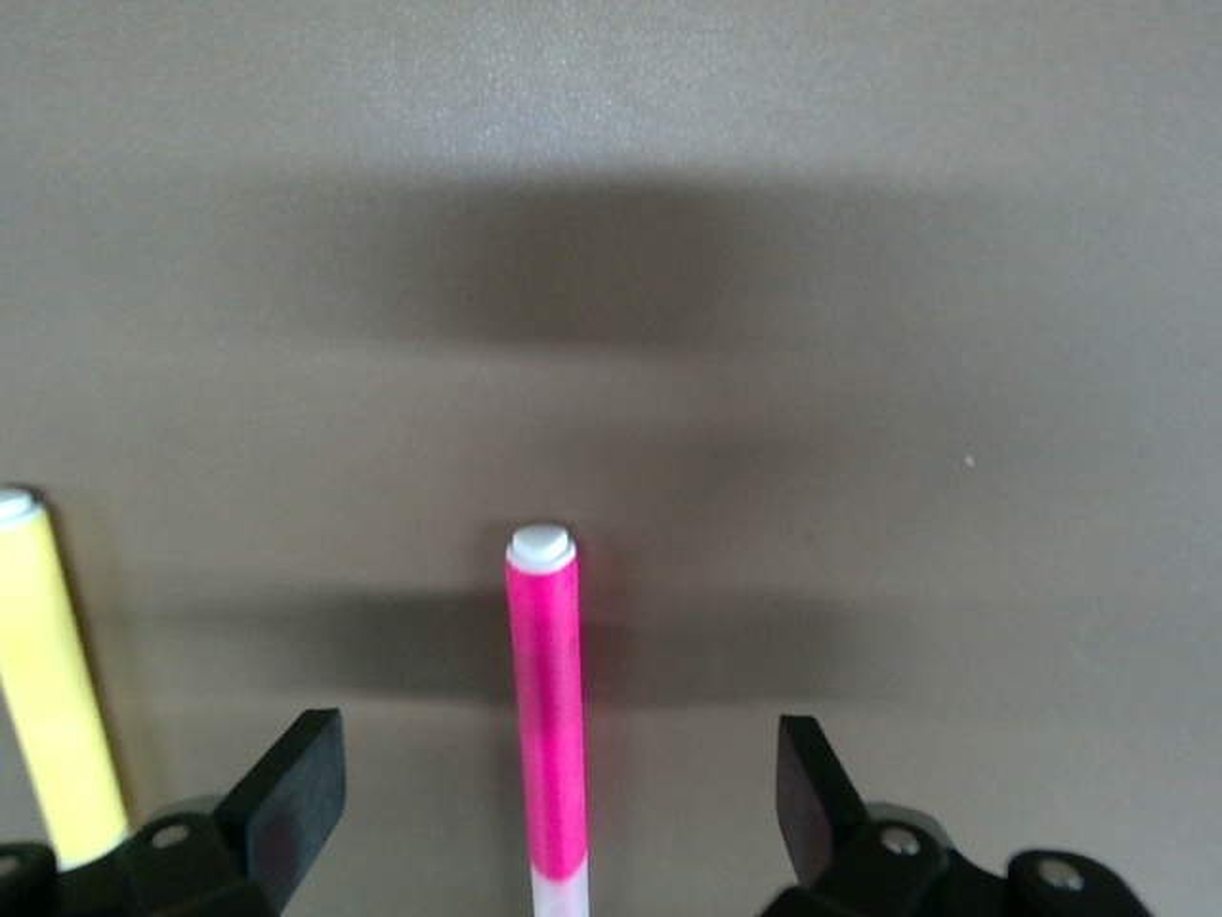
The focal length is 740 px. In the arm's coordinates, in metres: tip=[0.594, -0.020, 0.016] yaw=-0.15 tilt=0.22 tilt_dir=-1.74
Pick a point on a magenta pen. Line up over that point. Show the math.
Magenta pen: pixel (547, 707)
Where the gripper would land: (570, 694)
Gap right in the picture ≈ -0.005 m
Gap up in the picture ≈ -0.004 m
Picture right, in the arm's axes = (cos(yaw), sin(yaw)) = (cos(-0.15), sin(-0.15)) = (0.989, -0.149)
Picture up, in the arm's axes = (-sin(yaw), cos(yaw)) = (0.149, 0.989)
Move = gap right * picture right + gap up * picture up = -0.005 * (0.989, -0.149) + (-0.004) * (0.149, 0.989) = (-0.006, -0.003) m
New position = tip + move = (0.594, -0.020) + (-0.006, -0.003) = (0.588, -0.023) m
Length of the move = sqrt((-0.006)^2 + (-0.003)^2) = 0.007 m
Lined up before the move (within 0.02 m)? 0.007 < 0.02, so yes
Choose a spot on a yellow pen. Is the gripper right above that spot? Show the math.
Yellow pen: pixel (52, 688)
Where the gripper would land: (570, 694)
Gap right in the picture ≈ -0.124 m
Gap up in the picture ≈ 0.003 m
Picture right, in the arm's axes = (cos(yaw), sin(yaw)) = (cos(-0.15), sin(-0.15)) = (0.989, -0.149)
Picture up, in the arm's axes = (-sin(yaw), cos(yaw)) = (0.149, 0.989)
Move = gap right * picture right + gap up * picture up = -0.124 * (0.989, -0.149) + 0.003 * (0.149, 0.989) = (-0.122, 0.021) m
New position = tip + move = (0.594, -0.020) + (-0.122, 0.021) = (0.472, 0.001) m
Length of the move = sqrt((-0.122)^2 + 0.021^2) = 0.124 m
Lined up (within 0.02 m)? 0.124 >= 0.02, so no
